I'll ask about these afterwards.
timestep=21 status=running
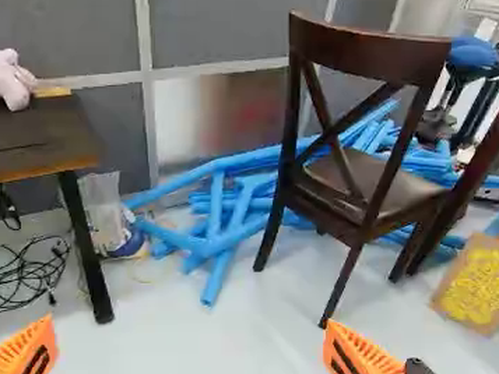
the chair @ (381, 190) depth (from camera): 0.9 meters
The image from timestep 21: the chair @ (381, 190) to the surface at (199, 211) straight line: 0.9 meters
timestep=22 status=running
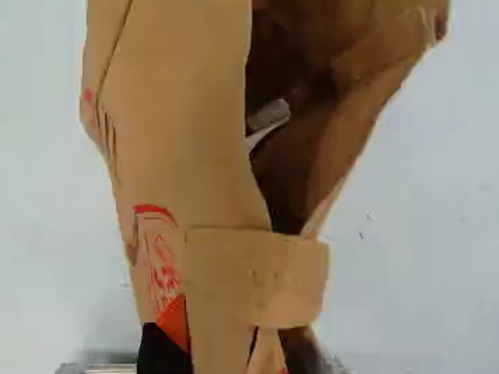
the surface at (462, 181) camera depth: 0.7 meters
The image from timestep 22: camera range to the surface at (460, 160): 0.7 meters
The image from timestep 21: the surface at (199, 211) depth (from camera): 1.6 meters
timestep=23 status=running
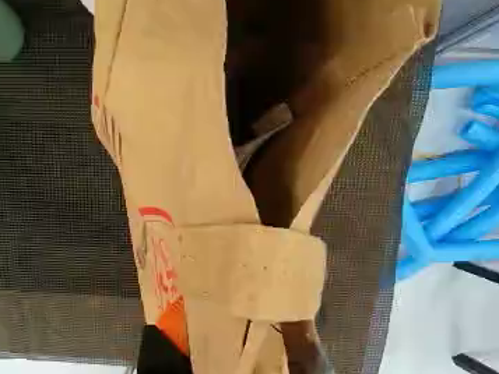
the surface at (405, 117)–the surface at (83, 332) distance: 0.5 meters
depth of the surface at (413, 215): 1.0 meters
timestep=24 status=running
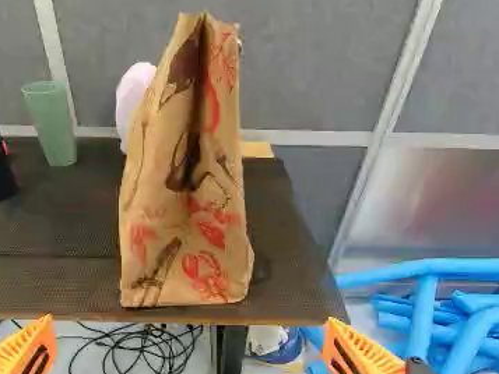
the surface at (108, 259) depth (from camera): 0.5 meters
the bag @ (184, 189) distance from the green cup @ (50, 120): 0.5 meters
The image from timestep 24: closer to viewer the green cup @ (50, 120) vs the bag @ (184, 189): the bag
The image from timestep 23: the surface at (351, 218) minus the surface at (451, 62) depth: -0.6 meters
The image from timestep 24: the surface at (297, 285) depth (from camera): 0.5 meters
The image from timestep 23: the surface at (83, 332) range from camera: 0.4 meters
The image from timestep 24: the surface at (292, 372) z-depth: 1.0 meters
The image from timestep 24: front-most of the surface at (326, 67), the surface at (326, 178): the surface at (326, 67)
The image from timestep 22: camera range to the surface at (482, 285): 0.8 meters
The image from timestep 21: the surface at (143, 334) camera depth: 1.1 meters
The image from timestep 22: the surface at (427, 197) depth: 0.7 meters
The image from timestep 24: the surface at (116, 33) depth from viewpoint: 0.9 meters
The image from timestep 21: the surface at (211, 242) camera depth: 1.3 meters
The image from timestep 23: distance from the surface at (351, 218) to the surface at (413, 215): 0.6 meters
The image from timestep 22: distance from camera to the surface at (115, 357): 0.6 meters
